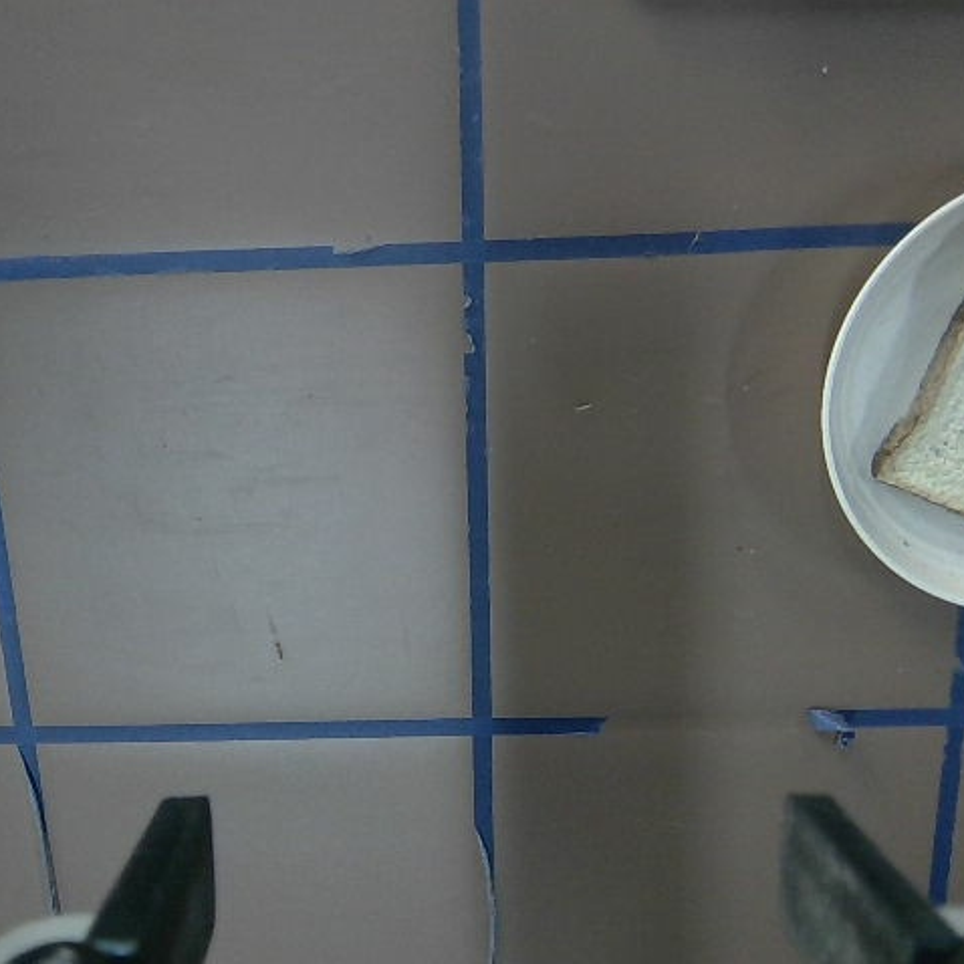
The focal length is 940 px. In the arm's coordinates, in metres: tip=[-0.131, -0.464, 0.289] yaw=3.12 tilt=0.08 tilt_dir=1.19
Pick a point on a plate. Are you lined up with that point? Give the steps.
Plate: pixel (942, 551)
Spot straight below the gripper: (464, 483)
Offset right in the image ≈ 0.228 m
Offset up in the image ≈ -0.034 m
Image right, in the arm's axes = (cos(yaw), sin(yaw)) = (cos(3.12), sin(3.12)) = (-1.000, 0.022)
Image up, in the arm's axes = (-sin(yaw), cos(yaw)) = (-0.022, -1.000)
Move = offset right * image right + offset up * image up = 0.228 * (-1.000, 0.022) + (-0.034) * (-0.022, -1.000) = (-0.227, 0.039) m
Target = tip + move = (-0.131, -0.464) + (-0.227, 0.039) = (-0.358, -0.425) m
Length of the move = sqrt((-0.227)^2 + 0.039^2) = 0.230 m
Lined up (within 0.02 m)? 0.230 >= 0.02, so no
